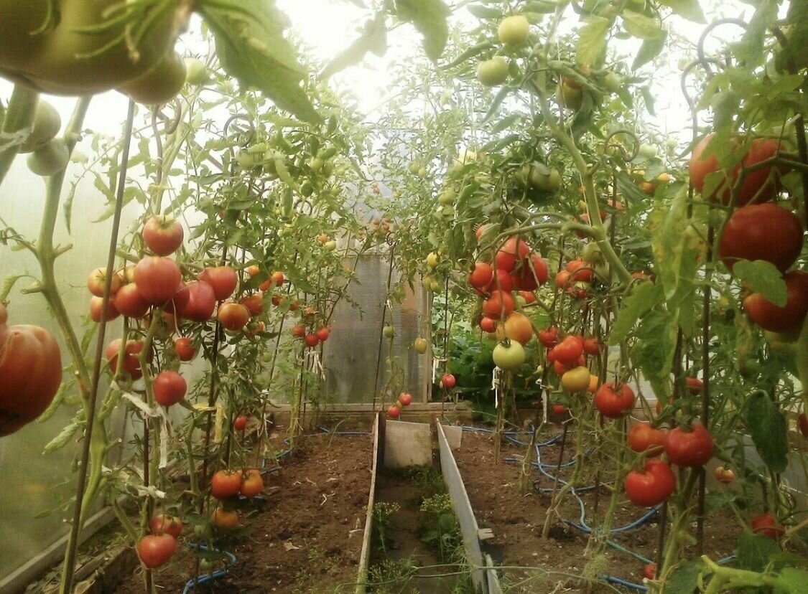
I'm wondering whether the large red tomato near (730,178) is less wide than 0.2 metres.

Yes.

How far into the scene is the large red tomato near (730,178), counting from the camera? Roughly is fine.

0.62 metres.

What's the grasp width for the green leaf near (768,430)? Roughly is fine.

0.04 metres.

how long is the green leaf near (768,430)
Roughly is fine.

0.10 metres.

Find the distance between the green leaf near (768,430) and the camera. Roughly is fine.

0.76 metres.

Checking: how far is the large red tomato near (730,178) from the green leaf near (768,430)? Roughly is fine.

0.32 metres.

